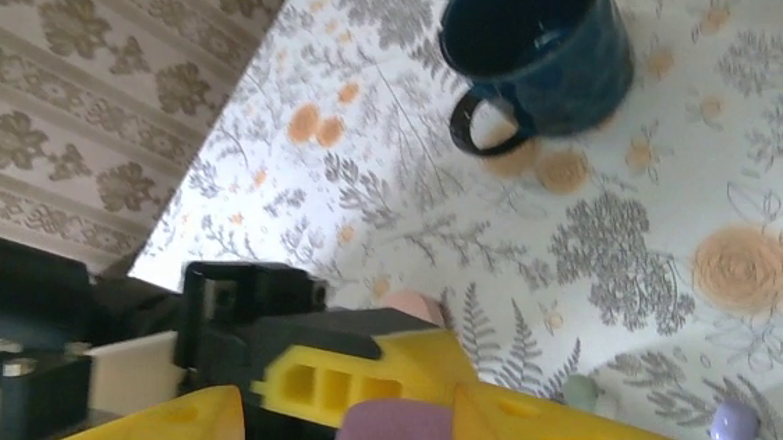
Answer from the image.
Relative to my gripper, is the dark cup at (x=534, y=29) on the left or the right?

The answer is right.

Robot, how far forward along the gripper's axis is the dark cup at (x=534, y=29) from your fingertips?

29 centimeters along the approach axis.

